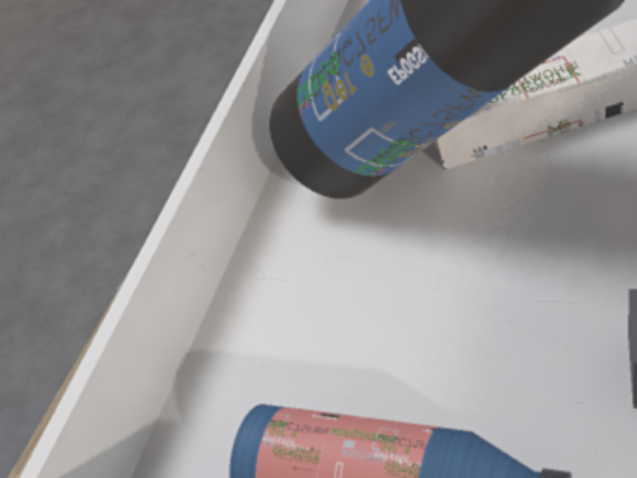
What's the depth to the box at (584, 86) in cm? Leave out the unit. -> 55.5
Looking at this photo, what's the depth of the bottle at (480, 5) in cm? Leave out the unit. -> 40.7
Say the depth of the spot at (551, 73). I need it in cm. Leave out the unit. -> 56.4
Which one is more in the foreground, the spot at (469, 250) or the spot at (501, 466)? -> spot at (501, 466)
